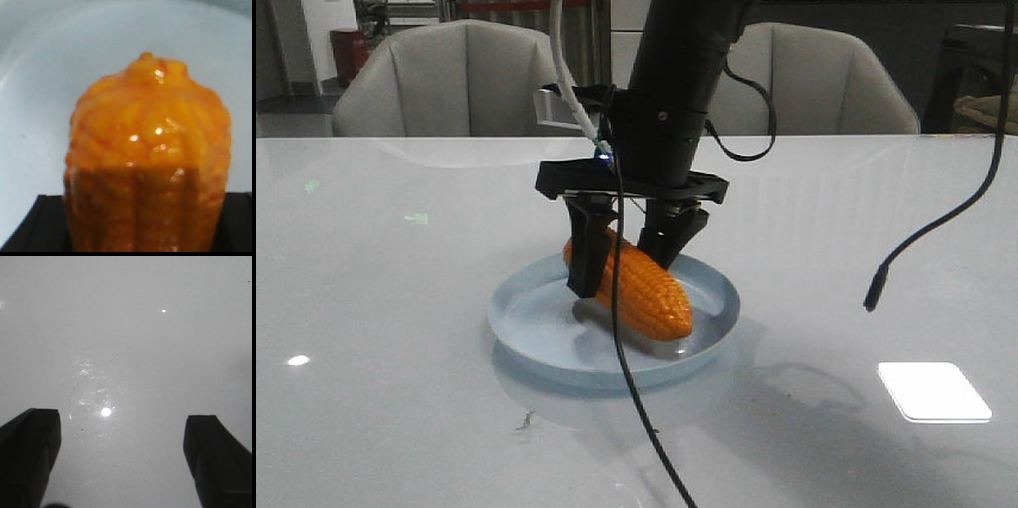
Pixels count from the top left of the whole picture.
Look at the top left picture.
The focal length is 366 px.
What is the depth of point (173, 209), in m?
0.09
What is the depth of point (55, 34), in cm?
14.2
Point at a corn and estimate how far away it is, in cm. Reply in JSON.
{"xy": [149, 177], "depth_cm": 8.2}
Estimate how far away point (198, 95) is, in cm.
9.2
